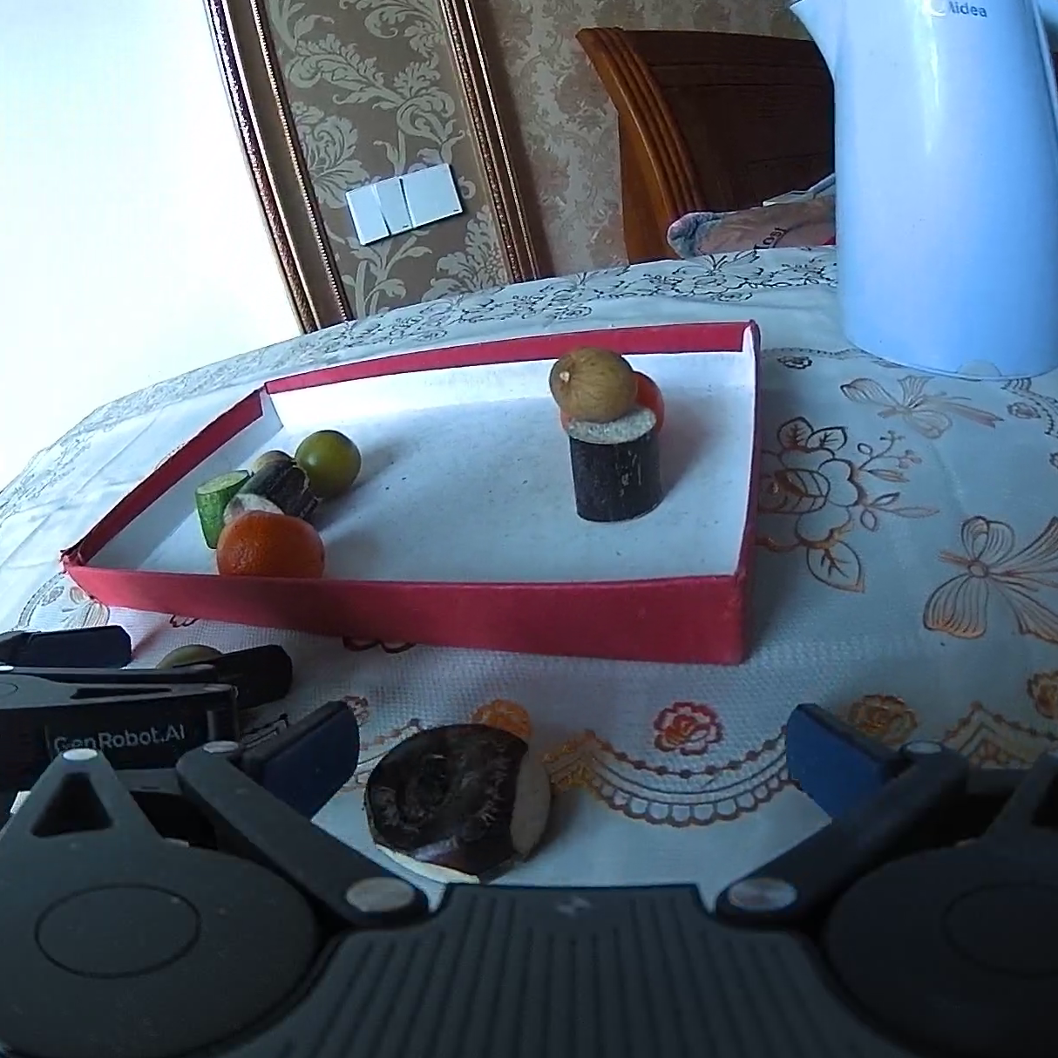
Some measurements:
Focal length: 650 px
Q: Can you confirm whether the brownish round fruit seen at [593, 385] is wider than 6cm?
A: no
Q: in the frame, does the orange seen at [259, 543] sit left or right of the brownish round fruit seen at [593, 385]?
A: left
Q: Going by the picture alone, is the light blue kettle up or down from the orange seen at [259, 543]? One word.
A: up
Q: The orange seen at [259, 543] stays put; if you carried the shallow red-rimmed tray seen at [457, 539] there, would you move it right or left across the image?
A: left
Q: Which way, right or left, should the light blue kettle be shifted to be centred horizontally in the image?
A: left
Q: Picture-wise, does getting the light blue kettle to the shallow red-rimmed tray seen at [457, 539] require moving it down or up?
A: down
